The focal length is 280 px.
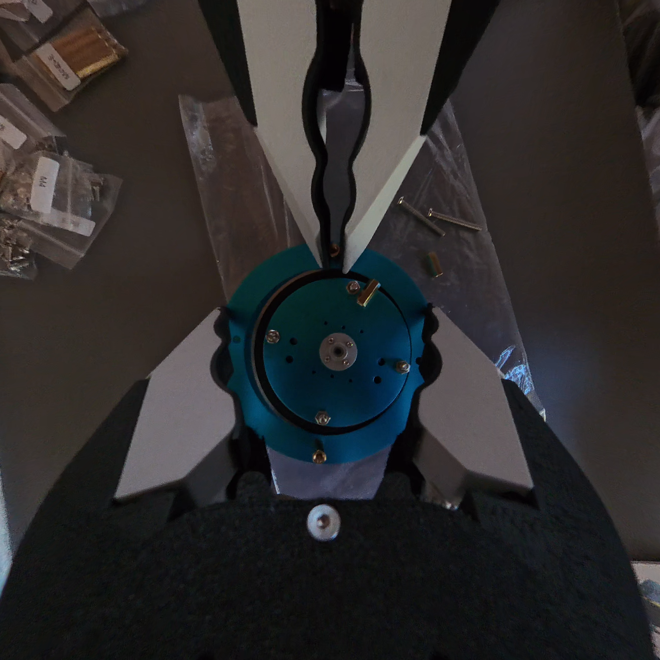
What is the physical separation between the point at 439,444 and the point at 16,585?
0.269 ft

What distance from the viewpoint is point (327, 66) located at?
109 millimetres

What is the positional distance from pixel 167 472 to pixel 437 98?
0.131 metres

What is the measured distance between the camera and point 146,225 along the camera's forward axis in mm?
174

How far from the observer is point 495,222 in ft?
0.597

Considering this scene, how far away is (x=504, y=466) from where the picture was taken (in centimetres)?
6.3

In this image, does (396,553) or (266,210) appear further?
(266,210)

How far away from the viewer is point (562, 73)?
187 mm

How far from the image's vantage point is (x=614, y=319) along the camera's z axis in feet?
0.597

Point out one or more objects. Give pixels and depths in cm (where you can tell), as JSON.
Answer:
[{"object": "blue round plate assembly", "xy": [332, 385], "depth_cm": 14.8}, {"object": "clear plastic bag", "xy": [228, 161]}, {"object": "loose brass standoff", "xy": [367, 293], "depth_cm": 14.6}]

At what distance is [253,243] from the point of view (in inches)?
6.93

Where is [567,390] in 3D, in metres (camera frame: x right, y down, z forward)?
(0.154, 0.039, 0.179)

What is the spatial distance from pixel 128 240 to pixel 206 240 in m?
0.048

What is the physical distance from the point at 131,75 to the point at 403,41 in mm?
192

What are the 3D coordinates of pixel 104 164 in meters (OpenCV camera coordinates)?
(-0.142, -0.104, 0.174)

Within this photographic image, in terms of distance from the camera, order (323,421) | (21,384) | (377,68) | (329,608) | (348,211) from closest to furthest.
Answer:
(329,608) < (377,68) < (348,211) < (323,421) < (21,384)

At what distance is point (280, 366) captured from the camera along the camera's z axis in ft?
0.484

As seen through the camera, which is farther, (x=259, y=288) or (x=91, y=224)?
(x=91, y=224)
